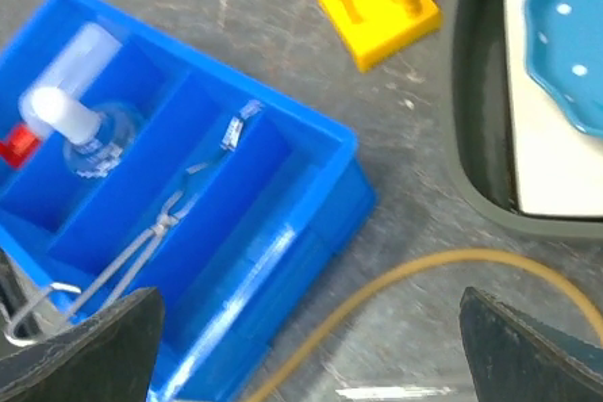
Seen from the wrist camera, if a straight sideways move brings the gripper against the bottle at 98,134, which side of the bottle at 98,134, right or left, stays untouched?
=> left
Nudging the bottle at 98,134 so it sits further from the image's vertical centre line means moving it which way, right or left?
=> left
